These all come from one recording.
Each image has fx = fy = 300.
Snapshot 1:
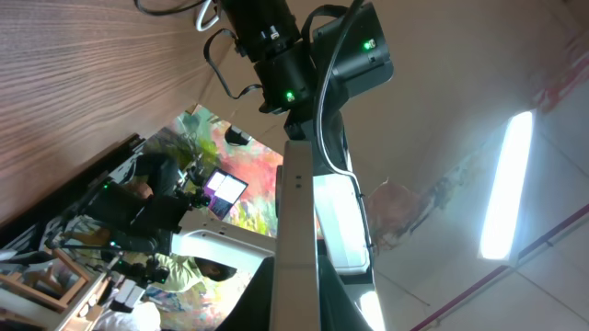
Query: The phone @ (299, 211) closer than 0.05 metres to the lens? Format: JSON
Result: {"answer": false}
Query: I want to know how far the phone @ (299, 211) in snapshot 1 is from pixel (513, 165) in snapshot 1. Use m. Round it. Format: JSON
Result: {"answer_m": 2.6}
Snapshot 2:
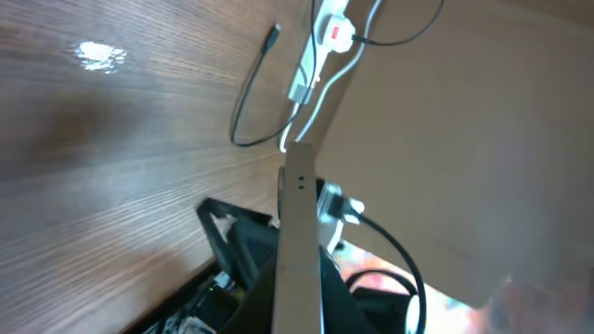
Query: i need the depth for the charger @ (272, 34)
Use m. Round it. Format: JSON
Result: {"answer_m": 0.4}
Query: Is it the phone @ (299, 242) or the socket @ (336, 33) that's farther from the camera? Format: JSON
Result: {"answer": "socket"}
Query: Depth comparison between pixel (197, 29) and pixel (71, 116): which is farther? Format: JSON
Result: {"answer": "pixel (197, 29)"}
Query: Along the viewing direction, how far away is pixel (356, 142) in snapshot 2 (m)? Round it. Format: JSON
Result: {"answer_m": 0.9}
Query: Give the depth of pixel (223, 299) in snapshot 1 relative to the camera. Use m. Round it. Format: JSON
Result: {"answer_m": 2.9}
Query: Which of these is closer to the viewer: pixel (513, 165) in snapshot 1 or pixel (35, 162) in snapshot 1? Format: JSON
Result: {"answer": "pixel (35, 162) in snapshot 1"}
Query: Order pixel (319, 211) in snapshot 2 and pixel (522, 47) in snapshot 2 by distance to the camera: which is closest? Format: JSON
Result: {"answer": "pixel (319, 211) in snapshot 2"}
